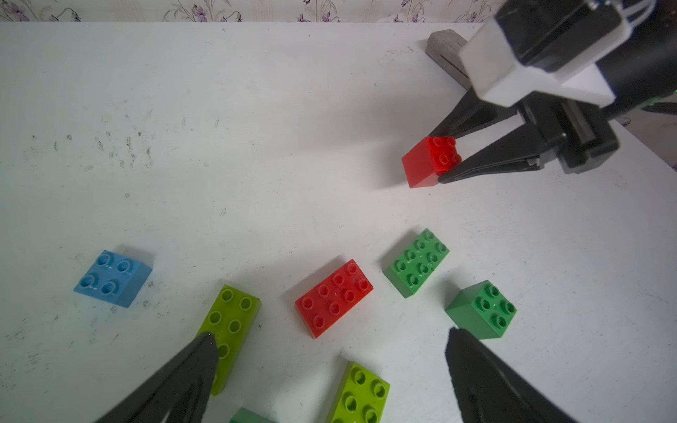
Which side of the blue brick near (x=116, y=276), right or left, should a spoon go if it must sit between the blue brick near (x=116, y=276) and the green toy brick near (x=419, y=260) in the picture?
right
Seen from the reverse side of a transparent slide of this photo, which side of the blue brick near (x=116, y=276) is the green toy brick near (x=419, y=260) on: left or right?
left
